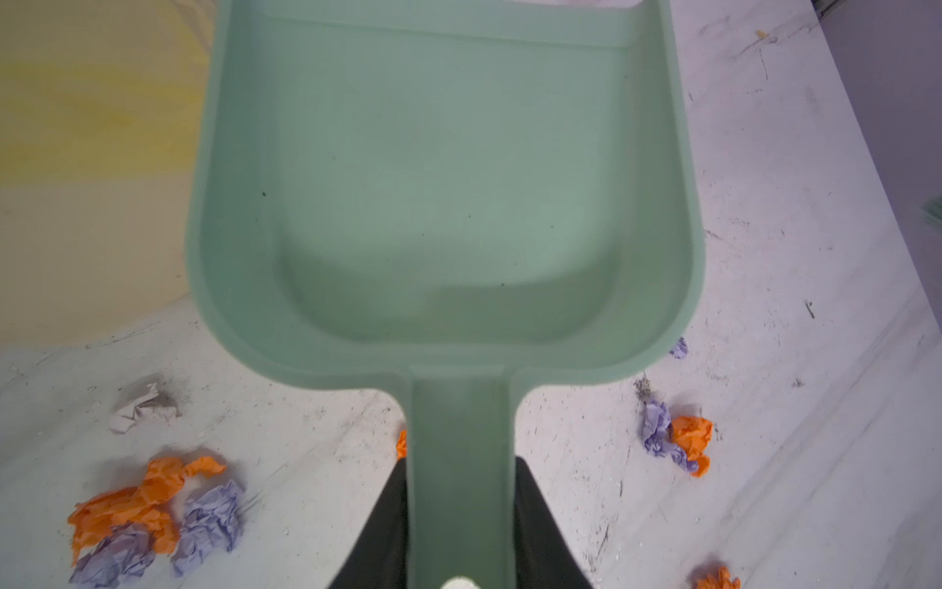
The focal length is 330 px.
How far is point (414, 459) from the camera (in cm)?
7.6
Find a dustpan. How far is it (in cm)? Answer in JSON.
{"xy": [442, 195], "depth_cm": 11.7}
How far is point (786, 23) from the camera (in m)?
0.390
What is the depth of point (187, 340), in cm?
23.4
